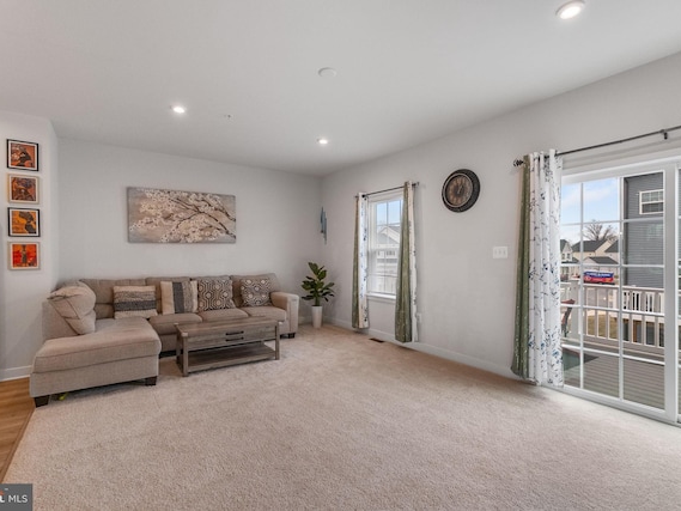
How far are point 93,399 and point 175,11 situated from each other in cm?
308

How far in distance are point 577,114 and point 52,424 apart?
4.93m

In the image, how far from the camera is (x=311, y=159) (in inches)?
210

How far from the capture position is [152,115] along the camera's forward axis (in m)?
3.56

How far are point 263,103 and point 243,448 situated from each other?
2935 mm

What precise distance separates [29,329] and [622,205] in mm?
5811

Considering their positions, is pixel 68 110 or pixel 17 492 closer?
pixel 17 492

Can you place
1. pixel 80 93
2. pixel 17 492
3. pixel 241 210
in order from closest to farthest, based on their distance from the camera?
pixel 17 492 < pixel 80 93 < pixel 241 210

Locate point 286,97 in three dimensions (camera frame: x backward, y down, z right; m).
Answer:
(-3.18, -1.47, -0.50)

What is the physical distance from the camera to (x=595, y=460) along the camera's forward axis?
7.08 ft

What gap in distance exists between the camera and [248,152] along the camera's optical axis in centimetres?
493

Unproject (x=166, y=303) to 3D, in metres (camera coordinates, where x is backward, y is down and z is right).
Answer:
(-4.60, 0.65, -2.35)

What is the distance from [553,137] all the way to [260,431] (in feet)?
11.6

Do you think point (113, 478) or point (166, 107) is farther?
point (166, 107)

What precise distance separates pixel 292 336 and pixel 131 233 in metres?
2.71

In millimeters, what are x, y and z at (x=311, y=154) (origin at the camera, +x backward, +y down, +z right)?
(-5073, -1485, -429)

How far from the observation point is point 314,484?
74.6 inches

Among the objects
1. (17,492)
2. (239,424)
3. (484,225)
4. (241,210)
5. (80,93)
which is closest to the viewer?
(17,492)

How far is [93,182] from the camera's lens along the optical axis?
4482 millimetres

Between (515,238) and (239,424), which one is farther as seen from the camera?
(515,238)

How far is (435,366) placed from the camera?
3905mm

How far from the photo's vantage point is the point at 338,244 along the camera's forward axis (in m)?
6.09

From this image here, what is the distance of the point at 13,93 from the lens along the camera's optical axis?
3.04 meters
